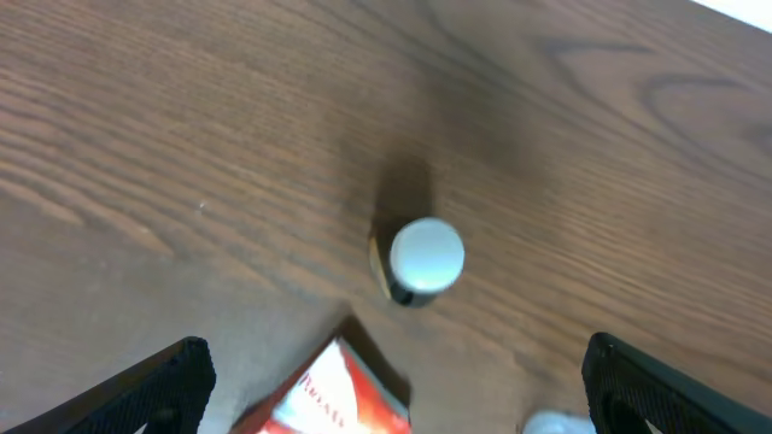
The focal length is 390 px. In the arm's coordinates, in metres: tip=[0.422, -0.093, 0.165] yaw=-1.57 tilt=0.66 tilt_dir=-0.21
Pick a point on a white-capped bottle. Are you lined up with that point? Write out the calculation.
White-capped bottle: at (425, 256)
Going straight down, the gripper lands at: (345, 314)
Error right in the picture ≈ 0.025 m
Error up in the picture ≈ 0.030 m
Picture right, in the arm's axes = (cos(yaw), sin(yaw)) = (cos(-1.57), sin(-1.57)) = (0.001, -1.000)
Picture up, in the arm's axes = (-sin(yaw), cos(yaw)) = (1.000, 0.001)
Move = error right × picture right + error up × picture up = 0.025 × (0.001, -1.000) + 0.030 × (1.000, 0.001) = (0.030, -0.025) m
Goal = tip + move = (0.422, -0.093) + (0.030, -0.025) = (0.452, -0.118) m
Distance to move = √(0.030² + (-0.025)²) = 0.039 m
Lined up (within 0.02 m)? 0.039 ≥ 0.02, so no
